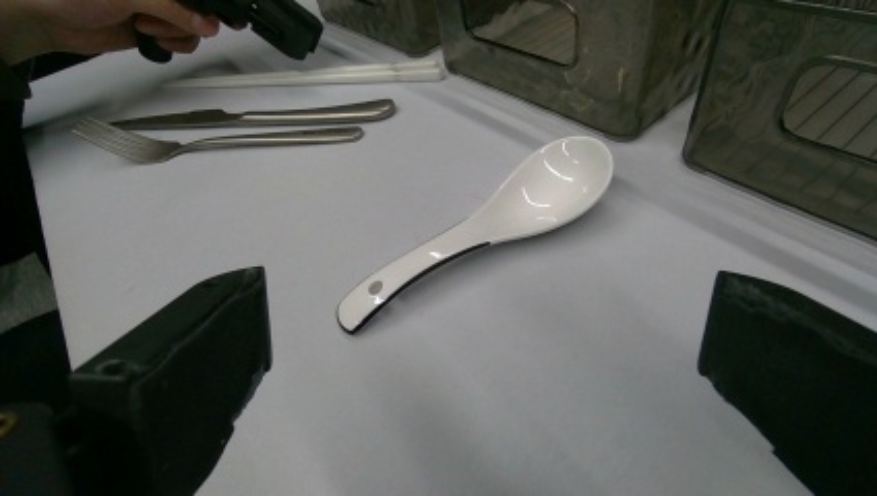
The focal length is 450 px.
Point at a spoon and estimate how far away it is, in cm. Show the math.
Location: (555, 184)
Opposite edges: (342, 327), (607, 151)
Size in the image = sqrt((607 - 342)^2 + (327 - 151)^2) = 318 px
Actual size: about 13.3 cm
Distance from the camera = focal length * actual size / size in the image = 450 * 13.3 / 318 = 18.8 cm
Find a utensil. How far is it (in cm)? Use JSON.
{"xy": [420, 71], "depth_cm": 31.6}
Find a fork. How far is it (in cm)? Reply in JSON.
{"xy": [147, 149], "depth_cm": 30.4}
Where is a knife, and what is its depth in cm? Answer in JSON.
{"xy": [373, 110], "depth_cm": 28.5}
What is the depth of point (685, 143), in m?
0.207
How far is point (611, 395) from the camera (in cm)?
14.5
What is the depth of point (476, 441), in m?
0.143
